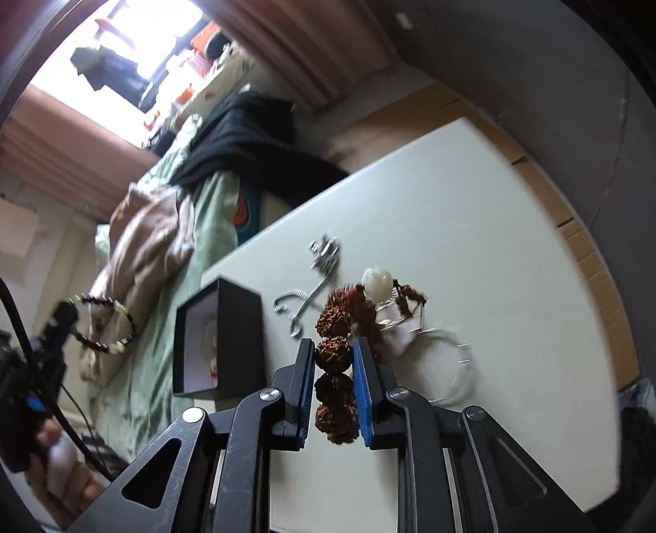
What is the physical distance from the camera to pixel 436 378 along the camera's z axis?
14.9cm

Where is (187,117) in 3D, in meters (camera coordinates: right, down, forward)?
(-0.923, -1.060, 1.168)

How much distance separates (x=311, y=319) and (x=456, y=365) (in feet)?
0.435

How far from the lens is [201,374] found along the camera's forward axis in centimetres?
26.1

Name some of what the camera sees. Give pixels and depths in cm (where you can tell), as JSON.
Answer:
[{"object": "table", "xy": [472, 230], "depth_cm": 16.6}, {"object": "open black box", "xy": [217, 340], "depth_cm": 20.2}, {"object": "seed bracelet", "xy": [334, 324]}, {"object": "white carved bead", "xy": [374, 281], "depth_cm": 15.6}, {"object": "thin wire hoop", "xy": [455, 369]}, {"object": "silver chain", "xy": [325, 253]}]

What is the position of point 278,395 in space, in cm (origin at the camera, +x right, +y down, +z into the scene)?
(-1.7, 3.6, 7.5)

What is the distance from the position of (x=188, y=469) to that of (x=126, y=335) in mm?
700

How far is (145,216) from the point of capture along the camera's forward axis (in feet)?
1.585

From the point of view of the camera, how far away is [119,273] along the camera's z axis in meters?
0.478

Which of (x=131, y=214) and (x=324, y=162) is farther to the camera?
(x=324, y=162)

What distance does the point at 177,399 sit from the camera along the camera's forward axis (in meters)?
0.316

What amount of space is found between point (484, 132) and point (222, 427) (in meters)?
0.985

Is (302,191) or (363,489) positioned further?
(302,191)

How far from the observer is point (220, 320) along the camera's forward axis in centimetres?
21.4

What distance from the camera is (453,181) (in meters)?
0.187

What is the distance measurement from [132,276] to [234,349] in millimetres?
467

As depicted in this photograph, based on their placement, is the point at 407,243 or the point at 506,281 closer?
the point at 506,281

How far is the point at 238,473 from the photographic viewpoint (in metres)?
0.043
